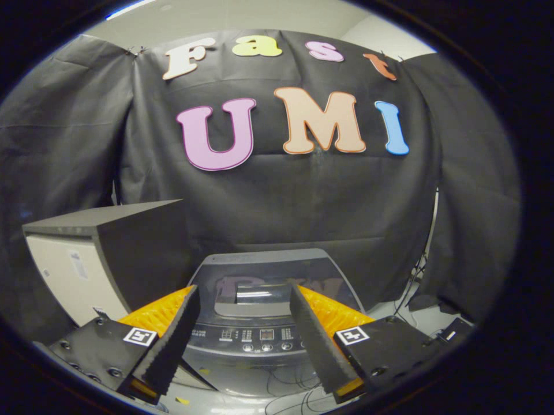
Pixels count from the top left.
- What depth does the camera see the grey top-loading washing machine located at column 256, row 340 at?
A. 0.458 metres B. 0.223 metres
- B.
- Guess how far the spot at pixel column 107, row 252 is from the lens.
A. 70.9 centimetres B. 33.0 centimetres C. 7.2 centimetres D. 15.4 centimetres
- D.
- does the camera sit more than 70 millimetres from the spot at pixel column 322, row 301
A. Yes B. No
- A.
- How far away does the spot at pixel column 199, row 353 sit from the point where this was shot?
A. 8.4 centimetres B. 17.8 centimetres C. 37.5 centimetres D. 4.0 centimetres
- B.
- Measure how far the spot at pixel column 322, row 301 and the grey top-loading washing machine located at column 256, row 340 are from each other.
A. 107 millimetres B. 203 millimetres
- B.
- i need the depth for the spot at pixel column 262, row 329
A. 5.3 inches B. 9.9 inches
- B.
